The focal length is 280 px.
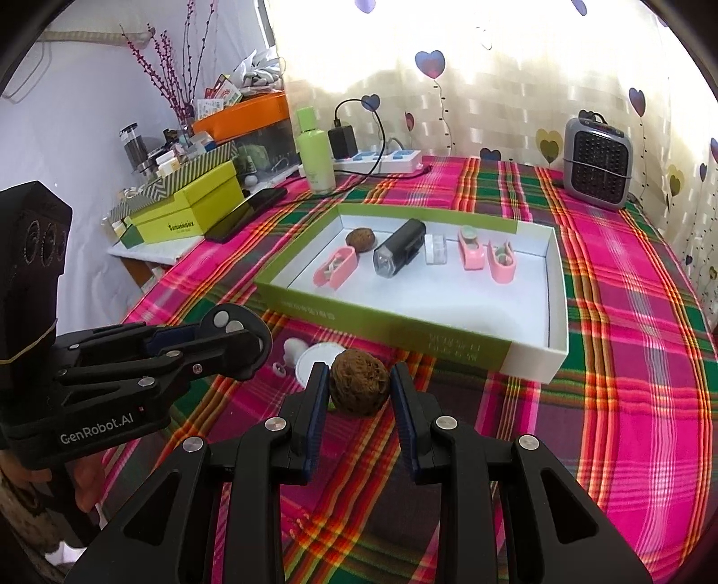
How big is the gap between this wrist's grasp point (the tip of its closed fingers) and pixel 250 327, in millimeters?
68

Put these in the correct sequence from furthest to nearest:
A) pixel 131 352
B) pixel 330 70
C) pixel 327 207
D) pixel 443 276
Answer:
pixel 330 70 > pixel 327 207 > pixel 443 276 > pixel 131 352

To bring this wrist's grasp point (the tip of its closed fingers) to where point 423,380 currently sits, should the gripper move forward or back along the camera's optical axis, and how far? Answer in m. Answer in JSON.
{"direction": "forward", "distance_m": 0.044}

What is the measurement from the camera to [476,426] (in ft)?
0.465

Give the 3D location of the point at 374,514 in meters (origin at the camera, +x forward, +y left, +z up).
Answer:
(0.117, -0.009, -0.115)

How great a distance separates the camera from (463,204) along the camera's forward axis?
1.050 ft

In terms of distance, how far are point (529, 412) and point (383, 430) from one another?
0.093 metres

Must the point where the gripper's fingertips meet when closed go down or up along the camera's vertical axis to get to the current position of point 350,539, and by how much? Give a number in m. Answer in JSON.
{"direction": "down", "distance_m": 0.091}

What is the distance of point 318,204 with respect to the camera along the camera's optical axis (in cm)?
41.3

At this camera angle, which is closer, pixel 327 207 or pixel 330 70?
pixel 327 207

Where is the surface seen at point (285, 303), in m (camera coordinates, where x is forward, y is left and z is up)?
(0.226, 0.060, -0.002)

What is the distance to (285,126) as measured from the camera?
57.7cm

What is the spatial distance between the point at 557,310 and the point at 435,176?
33.8 centimetres

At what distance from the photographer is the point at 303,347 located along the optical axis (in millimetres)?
188

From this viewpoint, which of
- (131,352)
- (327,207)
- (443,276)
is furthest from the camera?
(327,207)

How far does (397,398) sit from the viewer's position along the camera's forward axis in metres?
0.099

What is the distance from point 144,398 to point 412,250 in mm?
235

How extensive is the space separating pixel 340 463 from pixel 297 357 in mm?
75

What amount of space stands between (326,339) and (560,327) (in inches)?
6.81

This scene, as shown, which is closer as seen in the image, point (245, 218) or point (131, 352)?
point (131, 352)

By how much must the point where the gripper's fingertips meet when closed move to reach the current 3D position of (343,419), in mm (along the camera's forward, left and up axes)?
(35, 10, -38)

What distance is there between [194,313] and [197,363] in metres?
0.205

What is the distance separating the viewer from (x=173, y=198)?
15.79 inches

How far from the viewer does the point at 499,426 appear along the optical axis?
5.42 inches

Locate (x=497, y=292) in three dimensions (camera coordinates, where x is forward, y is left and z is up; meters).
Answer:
(0.212, -0.118, 0.007)

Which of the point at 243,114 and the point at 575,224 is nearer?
the point at 575,224

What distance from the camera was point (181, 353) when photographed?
0.103 meters
